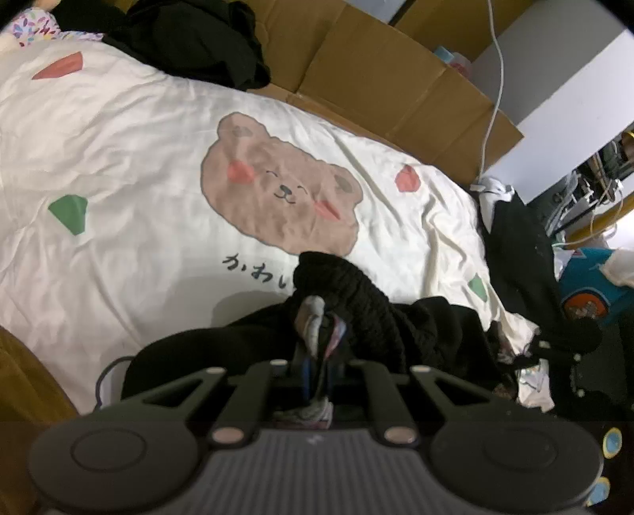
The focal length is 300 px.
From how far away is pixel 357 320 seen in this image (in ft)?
0.535

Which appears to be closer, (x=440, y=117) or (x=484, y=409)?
(x=484, y=409)

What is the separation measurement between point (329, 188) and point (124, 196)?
0.816 feet

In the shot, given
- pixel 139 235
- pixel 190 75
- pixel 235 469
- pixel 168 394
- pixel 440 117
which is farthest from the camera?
pixel 440 117

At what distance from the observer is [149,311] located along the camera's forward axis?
21.1 cm

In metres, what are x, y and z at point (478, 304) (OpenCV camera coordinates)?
(0.267, 0.040, 0.419)

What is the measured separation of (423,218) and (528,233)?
293mm

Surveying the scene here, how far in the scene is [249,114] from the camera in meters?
0.353

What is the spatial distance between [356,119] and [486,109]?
0.873 ft

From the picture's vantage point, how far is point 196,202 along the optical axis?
0.886ft

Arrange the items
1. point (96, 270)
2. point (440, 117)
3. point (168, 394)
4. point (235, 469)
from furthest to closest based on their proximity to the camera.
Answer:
1. point (440, 117)
2. point (96, 270)
3. point (168, 394)
4. point (235, 469)

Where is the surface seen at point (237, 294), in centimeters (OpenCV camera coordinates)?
(-6.9, 1.4, 25.6)

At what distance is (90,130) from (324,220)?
307 mm

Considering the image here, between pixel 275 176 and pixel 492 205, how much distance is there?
477 mm

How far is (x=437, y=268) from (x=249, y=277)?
0.892 feet

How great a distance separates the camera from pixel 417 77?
1.340 feet

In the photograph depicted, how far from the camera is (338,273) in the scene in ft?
0.544

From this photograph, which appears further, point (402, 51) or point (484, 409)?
point (402, 51)

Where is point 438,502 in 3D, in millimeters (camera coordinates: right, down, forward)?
(22, 40, 37)

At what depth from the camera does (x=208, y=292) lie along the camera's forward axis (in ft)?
0.801

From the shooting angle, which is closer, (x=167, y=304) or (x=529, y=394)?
(x=167, y=304)

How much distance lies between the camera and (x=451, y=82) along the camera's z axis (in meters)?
0.397

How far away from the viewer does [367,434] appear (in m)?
0.059
